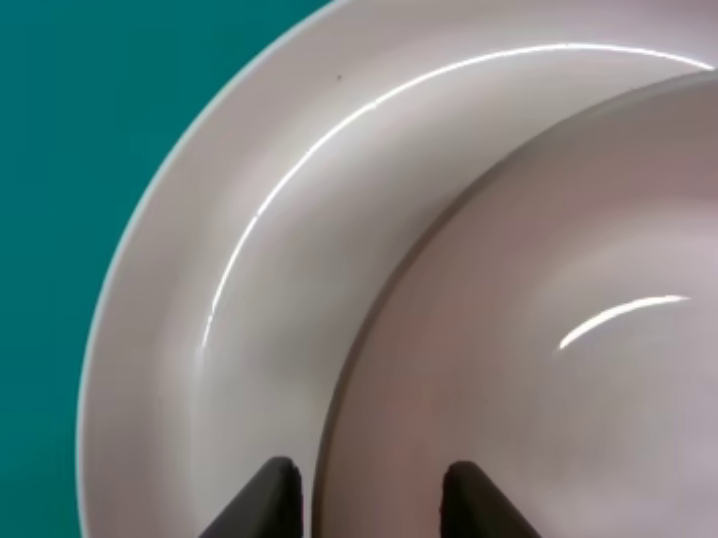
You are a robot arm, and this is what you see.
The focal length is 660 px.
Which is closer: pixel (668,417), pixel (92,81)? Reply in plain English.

Pixel (668,417) and pixel (92,81) differ in depth, and the closer of them is pixel (668,417).

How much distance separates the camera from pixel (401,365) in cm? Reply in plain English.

The z-distance from the camera to pixel (401,365) is 12.3 cm.

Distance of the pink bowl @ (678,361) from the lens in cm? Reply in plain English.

The distance between the lens and the pink bowl @ (678,361) is 12.4 cm.

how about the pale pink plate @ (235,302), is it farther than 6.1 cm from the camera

yes

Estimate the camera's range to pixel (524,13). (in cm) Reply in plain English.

From the viewpoint of this photo, pixel (524,13) is 12.5 cm away.

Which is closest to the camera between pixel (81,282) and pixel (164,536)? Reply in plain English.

Between pixel (164,536) and pixel (81,282), the nearer to the camera turns out to be pixel (164,536).

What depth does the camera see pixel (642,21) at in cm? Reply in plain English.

The picture puts pixel (642,21) at a depth of 12.4 cm.

